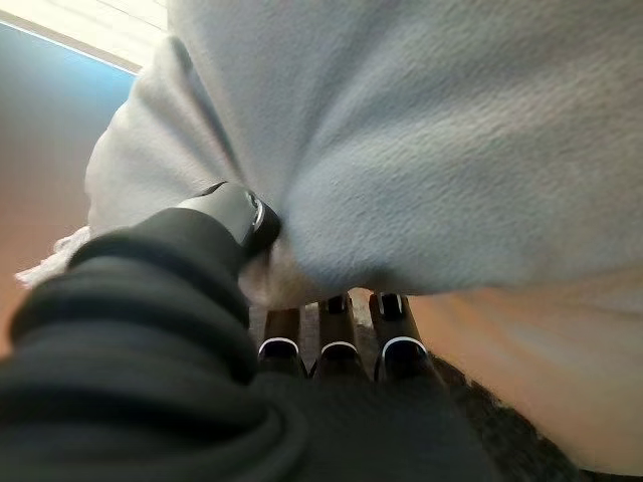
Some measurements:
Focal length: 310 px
**Question:** Give me the depth of the point at (83, 204).
**Answer:** 76.4 cm

**Question:** What depth does the camera see the point at (45, 248) at?
**Answer:** 75.2 cm

**Question:** Please tell me the depth of the point at (67, 224) as seen from the camera.
**Answer:** 75.9 cm

**Question:** How far is the point at (67, 224) to the point at (83, 204)?
**Answer:** 5.9 cm

